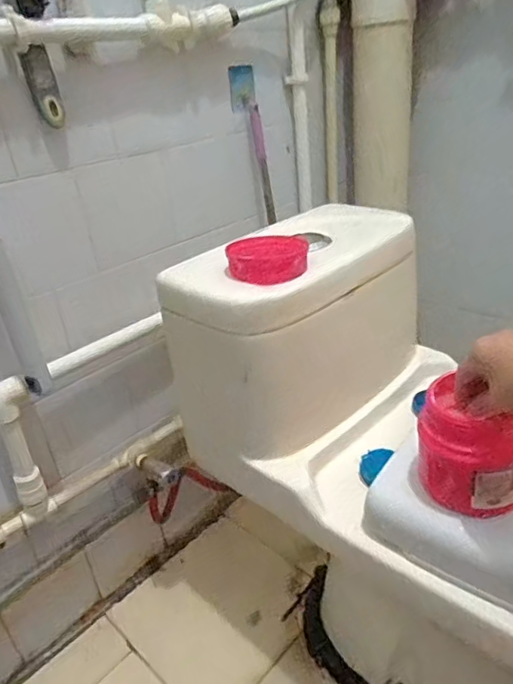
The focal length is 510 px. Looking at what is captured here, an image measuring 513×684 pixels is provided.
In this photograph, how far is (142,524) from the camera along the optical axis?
0.97 meters

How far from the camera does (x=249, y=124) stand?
2.932 ft

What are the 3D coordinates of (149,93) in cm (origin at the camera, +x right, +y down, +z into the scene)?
(-15.6, -36.3, 74.9)

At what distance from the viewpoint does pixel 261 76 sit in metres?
0.93

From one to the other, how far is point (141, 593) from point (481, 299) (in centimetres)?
96.7

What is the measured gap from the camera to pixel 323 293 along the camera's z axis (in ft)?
1.91

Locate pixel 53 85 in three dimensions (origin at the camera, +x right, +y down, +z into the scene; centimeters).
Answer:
(-25.5, -32.2, 64.1)

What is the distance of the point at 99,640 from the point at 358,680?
44.3 cm

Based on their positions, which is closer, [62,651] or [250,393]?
[250,393]

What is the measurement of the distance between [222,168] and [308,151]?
203mm

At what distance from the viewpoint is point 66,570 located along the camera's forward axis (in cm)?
86.5

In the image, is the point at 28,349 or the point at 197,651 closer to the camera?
the point at 28,349

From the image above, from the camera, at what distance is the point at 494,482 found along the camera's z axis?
0.45 metres

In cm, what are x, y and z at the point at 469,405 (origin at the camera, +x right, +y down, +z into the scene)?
(18.9, 5.6, 45.3)

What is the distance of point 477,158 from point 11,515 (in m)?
1.11

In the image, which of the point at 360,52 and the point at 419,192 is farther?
the point at 419,192

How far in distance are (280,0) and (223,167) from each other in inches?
11.78

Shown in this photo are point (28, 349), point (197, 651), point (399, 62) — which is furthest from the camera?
point (399, 62)

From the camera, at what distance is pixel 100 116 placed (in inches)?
27.83

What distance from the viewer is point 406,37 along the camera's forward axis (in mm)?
933

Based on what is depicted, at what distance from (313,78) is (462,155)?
36.6cm

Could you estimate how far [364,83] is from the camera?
0.99 m

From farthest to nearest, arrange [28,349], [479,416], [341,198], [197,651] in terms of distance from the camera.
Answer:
[341,198] → [197,651] → [28,349] → [479,416]
